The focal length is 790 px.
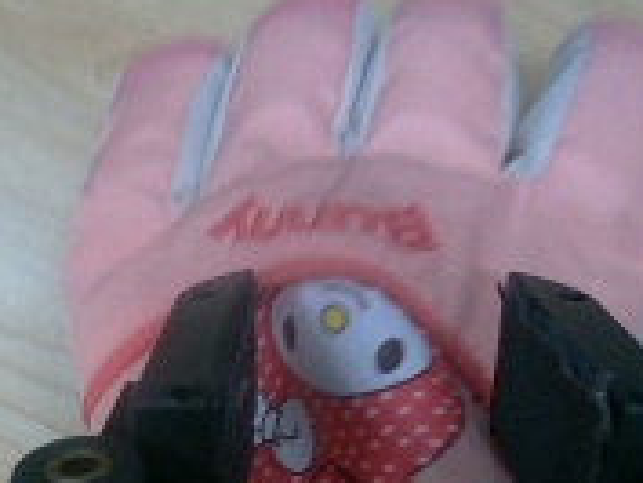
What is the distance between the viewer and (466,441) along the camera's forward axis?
8.4 centimetres

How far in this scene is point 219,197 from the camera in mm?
127

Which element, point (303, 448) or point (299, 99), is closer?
point (303, 448)

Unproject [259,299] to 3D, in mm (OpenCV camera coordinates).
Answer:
(-8, 8, 101)

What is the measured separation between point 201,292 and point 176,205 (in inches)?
1.64

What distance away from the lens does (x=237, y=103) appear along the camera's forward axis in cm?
14.5

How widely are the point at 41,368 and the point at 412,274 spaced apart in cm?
8.2

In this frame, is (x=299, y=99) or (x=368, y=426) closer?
(x=368, y=426)

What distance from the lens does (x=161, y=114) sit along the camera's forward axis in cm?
14.9

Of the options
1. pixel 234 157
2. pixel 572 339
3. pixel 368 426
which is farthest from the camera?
pixel 234 157

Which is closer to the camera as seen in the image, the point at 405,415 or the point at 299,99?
the point at 405,415

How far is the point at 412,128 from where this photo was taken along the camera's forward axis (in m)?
0.13

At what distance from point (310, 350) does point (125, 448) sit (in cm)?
3.2

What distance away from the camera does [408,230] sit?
0.384 feet

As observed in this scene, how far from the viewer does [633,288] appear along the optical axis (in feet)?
0.34

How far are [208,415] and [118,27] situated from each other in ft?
0.48

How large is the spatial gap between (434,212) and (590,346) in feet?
0.15

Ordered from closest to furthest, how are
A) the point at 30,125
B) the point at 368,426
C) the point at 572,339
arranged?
the point at 572,339 → the point at 368,426 → the point at 30,125

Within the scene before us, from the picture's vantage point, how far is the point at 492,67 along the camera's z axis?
0.472 ft

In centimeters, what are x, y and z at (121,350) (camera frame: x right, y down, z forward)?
(-2.7, 1.5, 10.3)

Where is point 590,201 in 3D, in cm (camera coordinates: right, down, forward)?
(3.9, -0.6, 11.8)

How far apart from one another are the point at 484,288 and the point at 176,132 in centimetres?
7.0

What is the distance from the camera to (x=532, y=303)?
0.09 m
